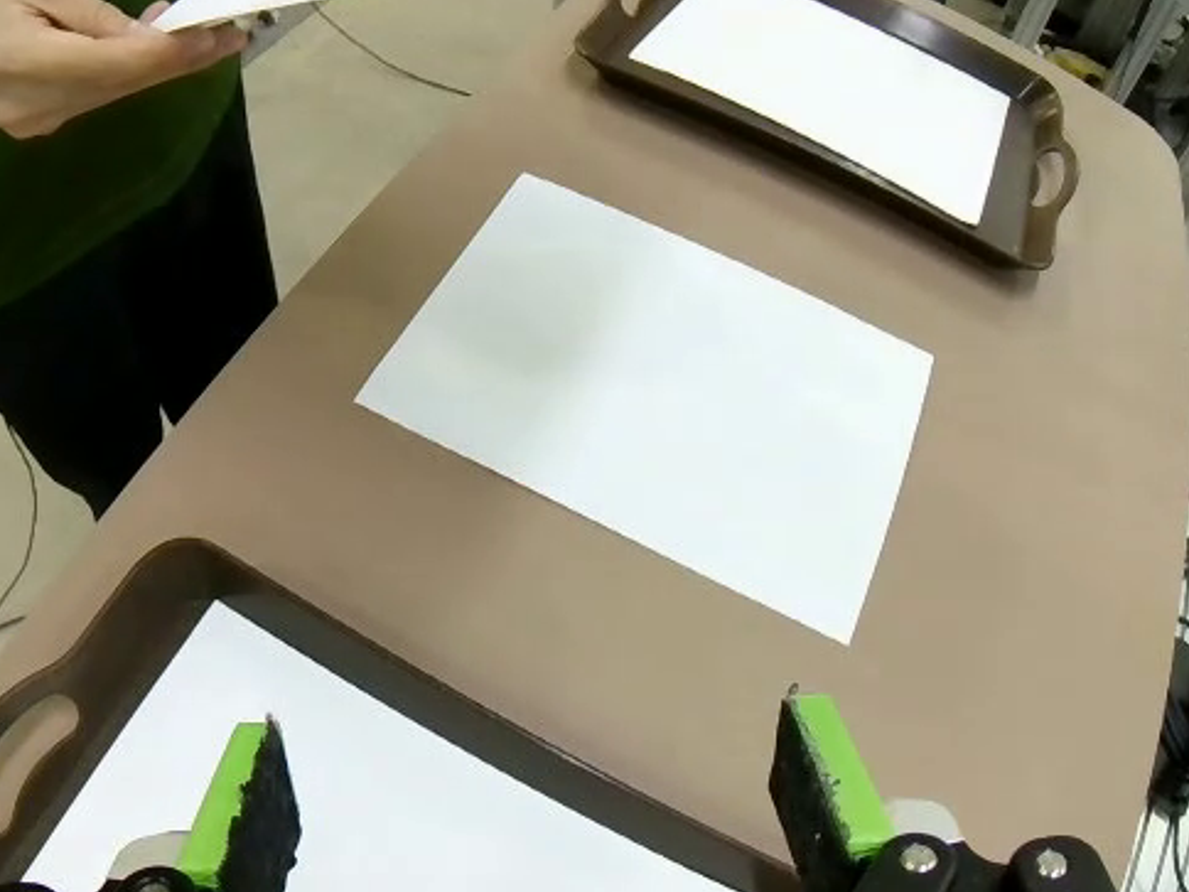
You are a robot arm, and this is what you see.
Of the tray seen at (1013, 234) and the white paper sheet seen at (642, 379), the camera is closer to the white paper sheet.
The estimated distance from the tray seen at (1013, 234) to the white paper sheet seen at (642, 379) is 34.4 cm.
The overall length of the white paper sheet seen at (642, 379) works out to 29.5 cm.
